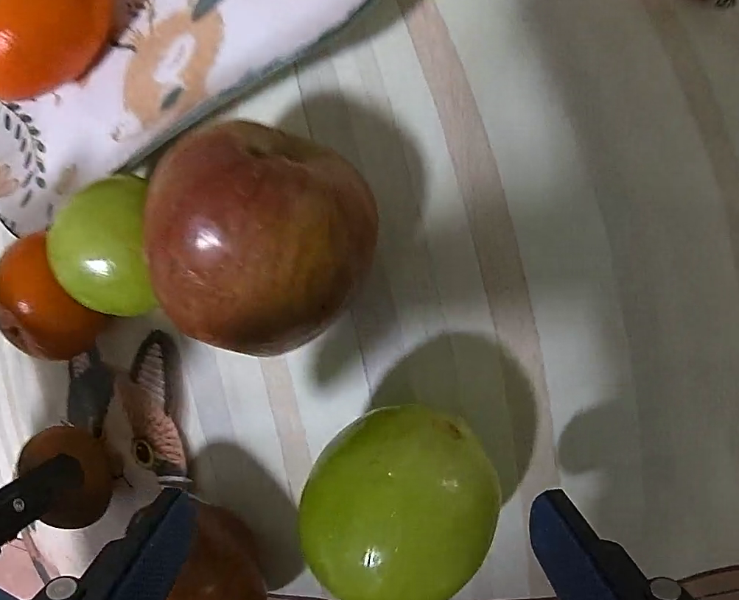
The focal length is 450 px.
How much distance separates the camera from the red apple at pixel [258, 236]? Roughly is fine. 10 cm
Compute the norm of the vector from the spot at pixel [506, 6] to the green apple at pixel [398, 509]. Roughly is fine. 16 cm
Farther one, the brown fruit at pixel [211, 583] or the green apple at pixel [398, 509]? The brown fruit
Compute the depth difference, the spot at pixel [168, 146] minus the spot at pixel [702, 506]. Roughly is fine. 6 cm
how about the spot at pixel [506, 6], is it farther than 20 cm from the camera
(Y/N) N
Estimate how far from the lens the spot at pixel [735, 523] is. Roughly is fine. 10 cm
